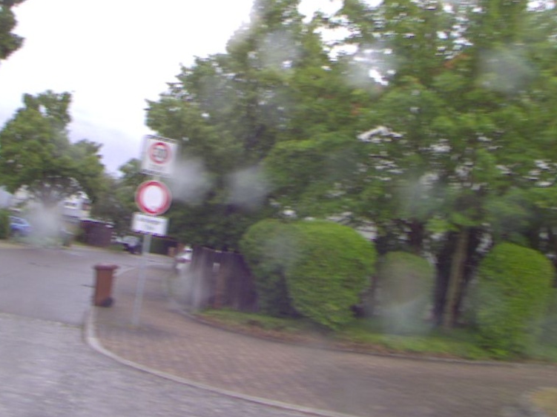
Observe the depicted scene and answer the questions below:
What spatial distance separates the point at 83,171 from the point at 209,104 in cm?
2224

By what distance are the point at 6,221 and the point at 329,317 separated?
1440 inches

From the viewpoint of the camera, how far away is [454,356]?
13.8m

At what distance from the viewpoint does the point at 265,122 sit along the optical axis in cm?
2154

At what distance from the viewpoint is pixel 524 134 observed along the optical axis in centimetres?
1691

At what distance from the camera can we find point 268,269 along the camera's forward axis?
51.6 feet

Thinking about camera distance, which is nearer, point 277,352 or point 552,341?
point 277,352

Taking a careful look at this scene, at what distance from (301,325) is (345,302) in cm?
115

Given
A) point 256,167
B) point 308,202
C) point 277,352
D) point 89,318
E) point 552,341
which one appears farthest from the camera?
point 256,167

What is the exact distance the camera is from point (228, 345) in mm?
12349

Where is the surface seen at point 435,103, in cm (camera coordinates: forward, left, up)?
(1404, -289, 187)

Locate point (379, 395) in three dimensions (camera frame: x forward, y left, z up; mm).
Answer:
(8860, -1196, -2178)

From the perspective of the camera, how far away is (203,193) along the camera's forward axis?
20043mm

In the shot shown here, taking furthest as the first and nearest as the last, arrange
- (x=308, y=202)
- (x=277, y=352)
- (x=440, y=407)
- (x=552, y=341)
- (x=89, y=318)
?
(x=308, y=202) → (x=552, y=341) → (x=89, y=318) → (x=277, y=352) → (x=440, y=407)

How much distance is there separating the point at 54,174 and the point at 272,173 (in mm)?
27653

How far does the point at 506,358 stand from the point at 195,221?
10.1 m

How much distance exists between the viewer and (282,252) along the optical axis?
50.3 feet

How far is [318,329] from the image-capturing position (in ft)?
48.0

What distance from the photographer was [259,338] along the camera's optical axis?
1440 centimetres

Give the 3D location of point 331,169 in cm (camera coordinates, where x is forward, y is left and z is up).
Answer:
(1858, -130, 94)

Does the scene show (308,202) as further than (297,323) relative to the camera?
Yes

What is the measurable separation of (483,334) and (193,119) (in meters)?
9.42
